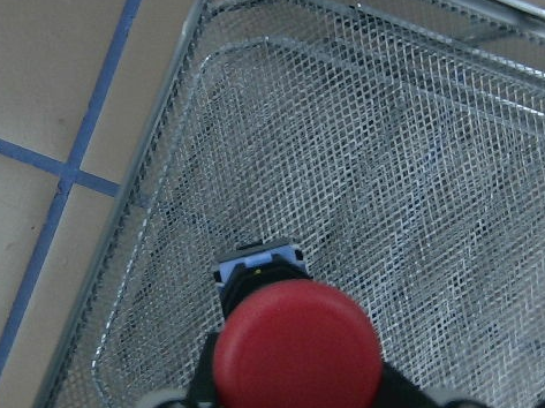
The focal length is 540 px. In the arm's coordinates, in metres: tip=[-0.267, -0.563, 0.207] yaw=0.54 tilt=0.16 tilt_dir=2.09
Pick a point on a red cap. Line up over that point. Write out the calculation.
Red cap: pixel (297, 354)
Going straight down, the gripper lands at: (284, 363)
Offset right in the image ~ 0.001 m
Offset up in the image ~ 0.012 m
Image right, in the arm's axes = (cos(yaw), sin(yaw)) = (cos(0.54), sin(0.54)) = (0.858, 0.514)
Image up, in the arm's axes = (-sin(yaw), cos(yaw)) = (-0.514, 0.858)
Move = offset right * image right + offset up * image up = 0.001 * (0.858, 0.514) + 0.012 * (-0.514, 0.858) = (-0.005, 0.011) m
Target = tip + move = (-0.267, -0.563) + (-0.005, 0.011) = (-0.272, -0.552) m
Length of the move = sqrt((-0.005)**2 + 0.011**2) = 0.012 m
Lined up to begin with (within 0.02 m)? 0.012 < 0.02, so yes
